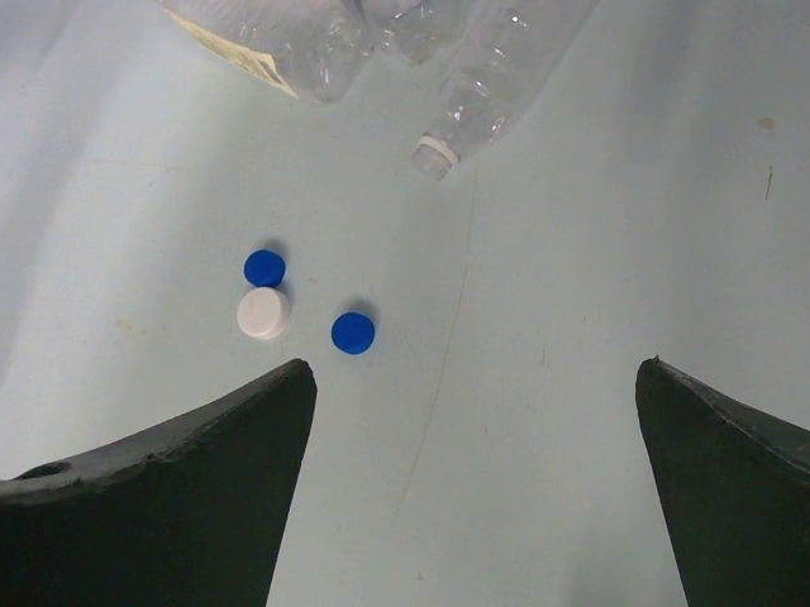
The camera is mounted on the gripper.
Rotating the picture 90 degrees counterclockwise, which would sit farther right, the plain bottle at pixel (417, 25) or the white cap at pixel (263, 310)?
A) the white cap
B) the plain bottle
A
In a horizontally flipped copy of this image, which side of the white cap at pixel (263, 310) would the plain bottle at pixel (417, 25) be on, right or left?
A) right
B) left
B
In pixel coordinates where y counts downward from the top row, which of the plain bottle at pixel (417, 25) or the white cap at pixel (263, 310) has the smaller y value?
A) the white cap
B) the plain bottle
B
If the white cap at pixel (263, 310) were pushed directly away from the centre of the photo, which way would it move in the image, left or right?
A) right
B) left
B
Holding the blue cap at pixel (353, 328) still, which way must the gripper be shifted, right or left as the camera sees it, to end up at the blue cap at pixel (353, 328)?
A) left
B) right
A
